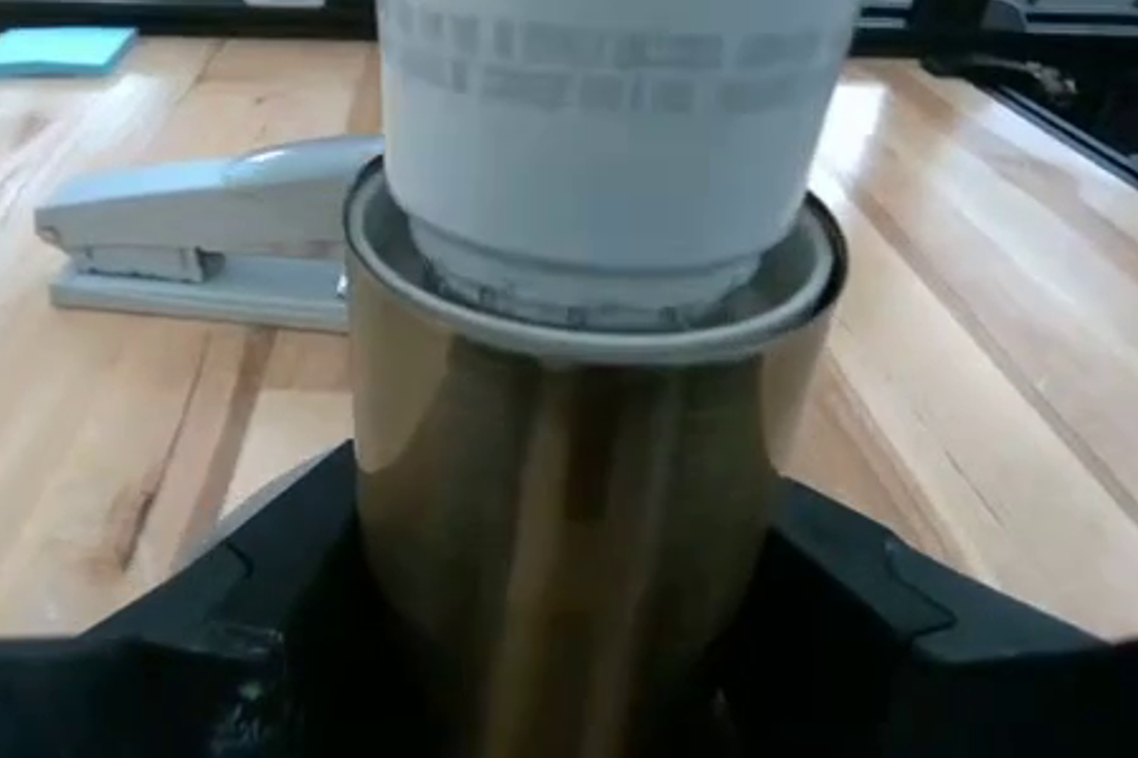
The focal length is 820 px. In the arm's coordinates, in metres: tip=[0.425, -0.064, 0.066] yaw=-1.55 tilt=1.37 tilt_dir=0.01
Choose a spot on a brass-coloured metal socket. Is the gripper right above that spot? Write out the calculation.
Brass-coloured metal socket: at (569, 508)
Spot straight below the gripper: (520, 756)
Offset right in the image ≈ -0.004 m
Offset up in the image ≈ -0.038 m, after correcting for the viewing angle (in raw pixels, the point is above the landing spot)
Image right, in the arm's axes = (cos(yaw), sin(yaw)) = (cos(-1.55), sin(-1.55)) = (0.021, -1.000)
Image up, in the arm's axes = (-sin(yaw), cos(yaw)) = (1.000, 0.021)
Move = offset right * image right + offset up * image up = -0.004 * (0.021, -1.000) + (-0.038) * (1.000, 0.021) = (-0.038, 0.003) m
Goal = tip + move = (0.425, -0.064) + (-0.038, 0.003) = (0.387, -0.061) m
Length of the move = sqrt((-0.038)^2 + 0.003^2) = 0.038 m
Lined up (within 0.02 m)? 0.038 >= 0.02, so no
